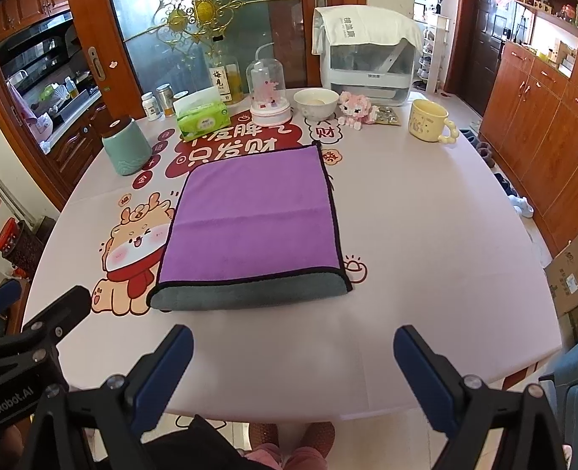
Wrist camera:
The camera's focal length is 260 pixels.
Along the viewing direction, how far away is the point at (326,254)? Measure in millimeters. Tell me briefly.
In camera coordinates, the point at (326,254) has a depth of 380 millimeters.
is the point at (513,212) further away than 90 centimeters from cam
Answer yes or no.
No.
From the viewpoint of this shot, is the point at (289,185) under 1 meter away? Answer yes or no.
Yes.
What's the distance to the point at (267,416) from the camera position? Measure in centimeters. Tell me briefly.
From the lens, the point at (267,416) is about 26 centimeters away.
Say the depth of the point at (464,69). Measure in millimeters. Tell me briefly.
The point at (464,69) has a depth from the camera of 2168 millimeters.
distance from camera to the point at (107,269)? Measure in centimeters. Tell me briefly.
Measured from the camera, the point at (107,269) is 40 centimeters away.
